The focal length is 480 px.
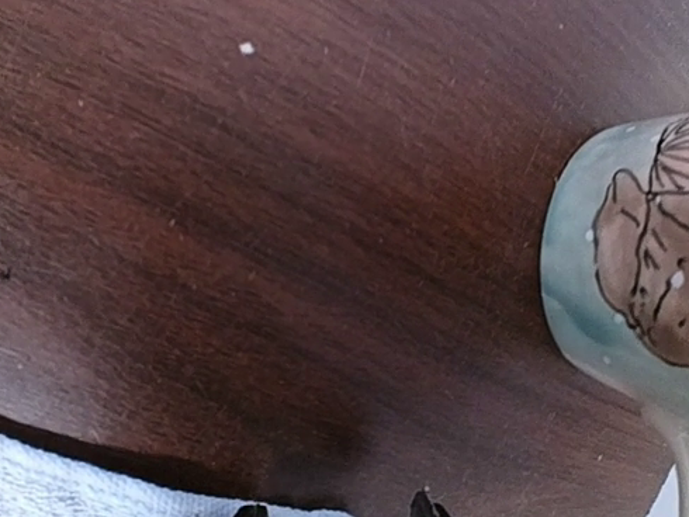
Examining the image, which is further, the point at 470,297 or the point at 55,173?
the point at 470,297

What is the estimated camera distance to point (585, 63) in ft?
0.372

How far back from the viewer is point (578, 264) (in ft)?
0.327

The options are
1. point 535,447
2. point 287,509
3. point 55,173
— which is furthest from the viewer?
point 535,447

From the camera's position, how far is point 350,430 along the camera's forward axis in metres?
0.101

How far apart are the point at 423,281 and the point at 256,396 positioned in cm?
4.3

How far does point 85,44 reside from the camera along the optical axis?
0.072 meters

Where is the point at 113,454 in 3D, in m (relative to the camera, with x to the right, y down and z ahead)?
(-0.047, 0.040, 0.083)

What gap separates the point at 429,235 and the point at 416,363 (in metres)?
0.029

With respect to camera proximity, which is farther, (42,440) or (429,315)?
(429,315)

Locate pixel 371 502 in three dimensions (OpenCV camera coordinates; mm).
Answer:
(7, 59, 106)

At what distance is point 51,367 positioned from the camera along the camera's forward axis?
0.077 metres

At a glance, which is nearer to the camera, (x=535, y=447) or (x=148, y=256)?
(x=148, y=256)

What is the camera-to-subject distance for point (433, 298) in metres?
0.104

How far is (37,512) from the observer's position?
0.077 meters

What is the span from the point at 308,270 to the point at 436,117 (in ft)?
0.140

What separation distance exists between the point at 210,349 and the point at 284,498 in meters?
0.040

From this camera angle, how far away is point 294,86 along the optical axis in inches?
3.44

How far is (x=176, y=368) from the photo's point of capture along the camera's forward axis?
86 millimetres

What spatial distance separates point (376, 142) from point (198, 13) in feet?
0.143

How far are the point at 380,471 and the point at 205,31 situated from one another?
103mm

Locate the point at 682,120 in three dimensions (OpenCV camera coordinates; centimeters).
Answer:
(7.6, -3.2, 8.6)

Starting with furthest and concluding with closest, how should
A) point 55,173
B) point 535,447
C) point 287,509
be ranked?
1. point 535,447
2. point 287,509
3. point 55,173
